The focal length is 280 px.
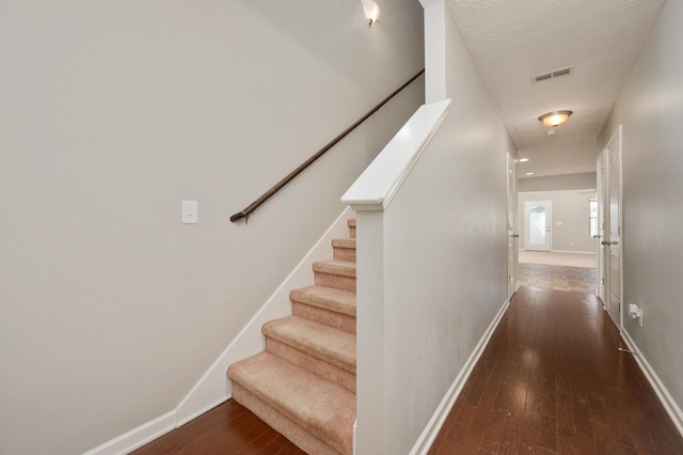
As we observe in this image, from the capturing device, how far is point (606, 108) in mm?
3230

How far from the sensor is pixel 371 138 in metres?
2.88

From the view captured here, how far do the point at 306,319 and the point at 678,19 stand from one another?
278cm

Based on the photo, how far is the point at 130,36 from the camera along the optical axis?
127 centimetres

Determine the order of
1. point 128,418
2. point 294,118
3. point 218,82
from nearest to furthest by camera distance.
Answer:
point 128,418
point 218,82
point 294,118

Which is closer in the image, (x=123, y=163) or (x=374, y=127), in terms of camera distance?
(x=123, y=163)

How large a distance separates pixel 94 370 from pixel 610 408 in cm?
274

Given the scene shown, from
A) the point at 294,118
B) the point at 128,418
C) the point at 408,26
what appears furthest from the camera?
the point at 408,26

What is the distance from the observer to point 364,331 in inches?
41.9

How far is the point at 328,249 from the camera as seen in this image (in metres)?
2.35

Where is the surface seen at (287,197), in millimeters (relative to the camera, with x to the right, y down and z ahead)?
(-387, -218, 2020)

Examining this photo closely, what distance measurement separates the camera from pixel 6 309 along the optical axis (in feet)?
3.34

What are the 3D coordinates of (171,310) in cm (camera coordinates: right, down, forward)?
(-87, 42, 144)

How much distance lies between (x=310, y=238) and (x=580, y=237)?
11674 millimetres

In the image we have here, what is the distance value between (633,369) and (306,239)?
263 centimetres

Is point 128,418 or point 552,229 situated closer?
point 128,418

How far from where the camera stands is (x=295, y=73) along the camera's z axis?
2.05 metres

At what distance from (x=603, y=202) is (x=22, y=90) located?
17.3 ft

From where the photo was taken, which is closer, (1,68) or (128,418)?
(1,68)

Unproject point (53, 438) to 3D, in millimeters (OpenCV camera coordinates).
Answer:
(-1147, 841, 1122)

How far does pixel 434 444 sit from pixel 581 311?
3292 mm

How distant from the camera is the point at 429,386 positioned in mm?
1425

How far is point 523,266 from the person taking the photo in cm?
736
